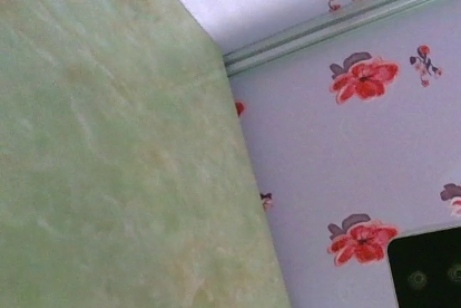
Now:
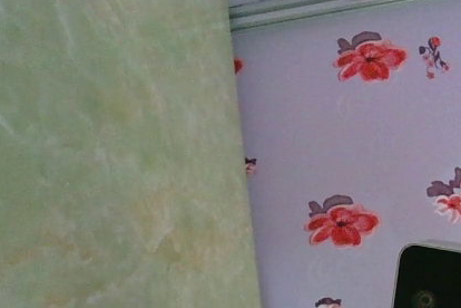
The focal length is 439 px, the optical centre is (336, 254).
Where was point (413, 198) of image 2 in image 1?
[428, 204]
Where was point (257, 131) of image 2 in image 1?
[268, 166]
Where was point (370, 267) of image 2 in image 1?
hidden
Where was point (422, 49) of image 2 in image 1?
[413, 59]
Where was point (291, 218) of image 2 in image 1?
[313, 243]
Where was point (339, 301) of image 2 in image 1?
out of view
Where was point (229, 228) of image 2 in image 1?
[256, 265]
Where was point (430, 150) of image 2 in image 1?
[437, 155]
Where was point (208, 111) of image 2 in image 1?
[219, 160]
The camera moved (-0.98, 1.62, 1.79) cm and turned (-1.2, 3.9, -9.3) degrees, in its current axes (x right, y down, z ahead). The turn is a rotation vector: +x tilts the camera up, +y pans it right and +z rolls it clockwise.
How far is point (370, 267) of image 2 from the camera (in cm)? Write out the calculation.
Match in image 1: hidden, so can't triangulate
Depth ≈ 70.9 cm
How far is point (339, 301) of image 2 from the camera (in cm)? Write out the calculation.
Match in image 1: out of view, so can't triangulate
Depth ≈ 71.0 cm
